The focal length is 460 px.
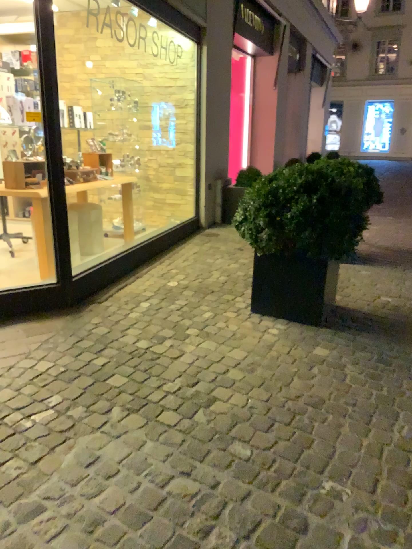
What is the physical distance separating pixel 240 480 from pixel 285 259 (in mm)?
1603

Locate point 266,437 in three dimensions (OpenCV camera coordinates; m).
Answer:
(0.25, 0.71, 1.92)

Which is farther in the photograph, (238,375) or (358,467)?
(238,375)

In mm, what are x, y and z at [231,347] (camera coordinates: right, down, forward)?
(156, 463, 2688)

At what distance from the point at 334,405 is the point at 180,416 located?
73 centimetres

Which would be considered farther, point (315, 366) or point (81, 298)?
point (81, 298)

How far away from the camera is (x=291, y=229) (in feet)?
8.98

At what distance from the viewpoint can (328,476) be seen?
1723 mm

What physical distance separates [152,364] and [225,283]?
1495 mm

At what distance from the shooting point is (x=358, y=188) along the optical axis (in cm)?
293

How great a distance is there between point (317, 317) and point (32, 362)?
1749mm

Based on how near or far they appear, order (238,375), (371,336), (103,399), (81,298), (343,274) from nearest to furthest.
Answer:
(103,399) < (238,375) < (371,336) < (81,298) < (343,274)

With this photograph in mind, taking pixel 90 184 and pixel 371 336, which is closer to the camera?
pixel 371 336

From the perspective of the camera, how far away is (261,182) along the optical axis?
3051 millimetres

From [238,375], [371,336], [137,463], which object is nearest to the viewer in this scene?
[137,463]

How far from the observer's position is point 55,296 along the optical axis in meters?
3.14

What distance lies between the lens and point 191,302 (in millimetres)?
3363

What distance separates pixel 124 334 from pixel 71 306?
24.4 inches

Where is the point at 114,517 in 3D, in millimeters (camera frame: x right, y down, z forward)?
(-298, 809, 1492)

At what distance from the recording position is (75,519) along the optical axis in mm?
1479

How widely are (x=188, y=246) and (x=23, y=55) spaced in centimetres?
247

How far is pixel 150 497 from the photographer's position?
158 centimetres

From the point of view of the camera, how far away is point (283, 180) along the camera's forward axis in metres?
2.94
